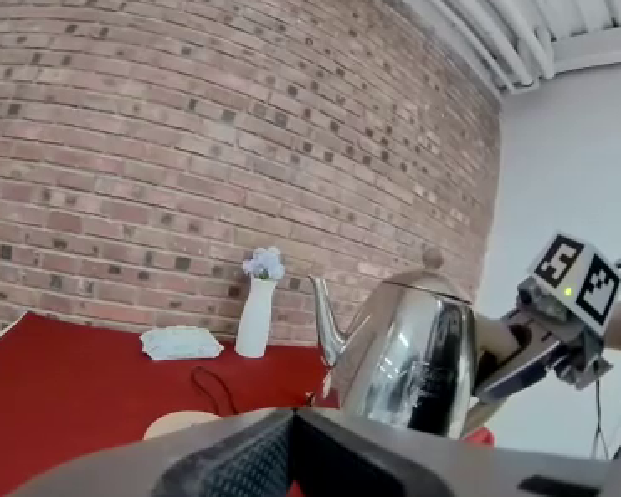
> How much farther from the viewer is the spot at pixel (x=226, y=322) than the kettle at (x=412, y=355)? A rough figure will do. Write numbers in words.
Fifty-eight centimetres.
